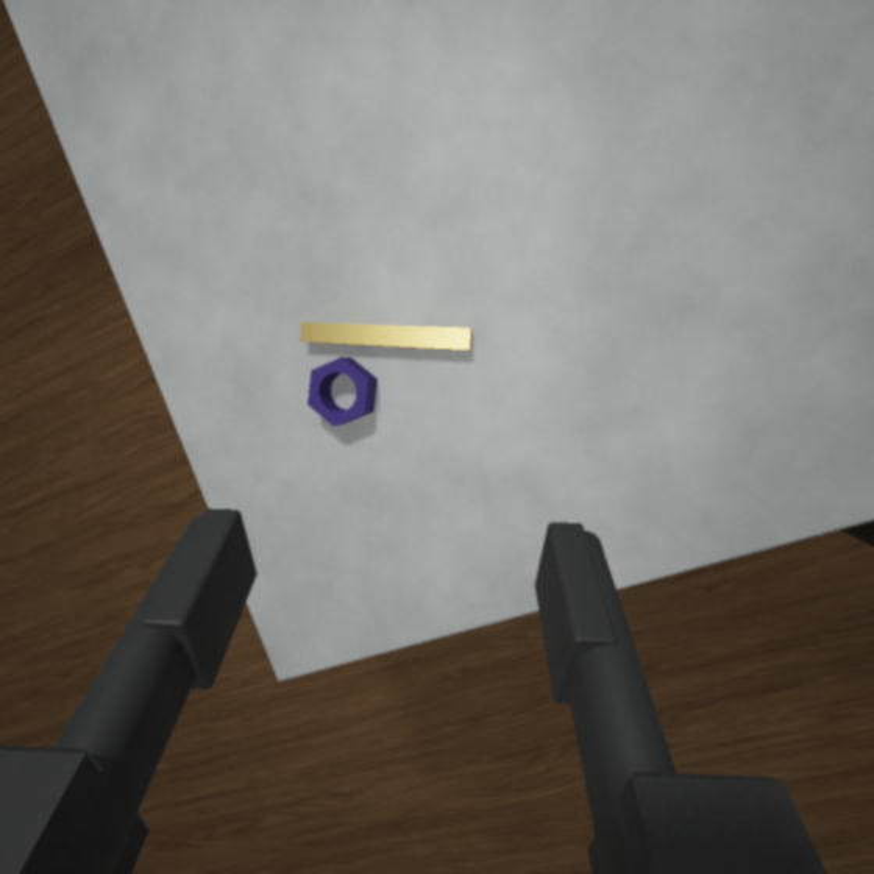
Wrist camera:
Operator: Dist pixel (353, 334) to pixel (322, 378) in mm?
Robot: 34 millimeters.
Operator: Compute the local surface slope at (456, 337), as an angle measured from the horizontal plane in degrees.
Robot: 0°.
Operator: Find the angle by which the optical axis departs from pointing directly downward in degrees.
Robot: 13°.
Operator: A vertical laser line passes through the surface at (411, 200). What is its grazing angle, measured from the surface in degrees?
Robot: 90°.
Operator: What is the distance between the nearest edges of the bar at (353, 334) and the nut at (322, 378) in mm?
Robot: 9 millimeters.
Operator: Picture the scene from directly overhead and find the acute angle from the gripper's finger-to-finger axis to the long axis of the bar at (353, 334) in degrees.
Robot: 1°.
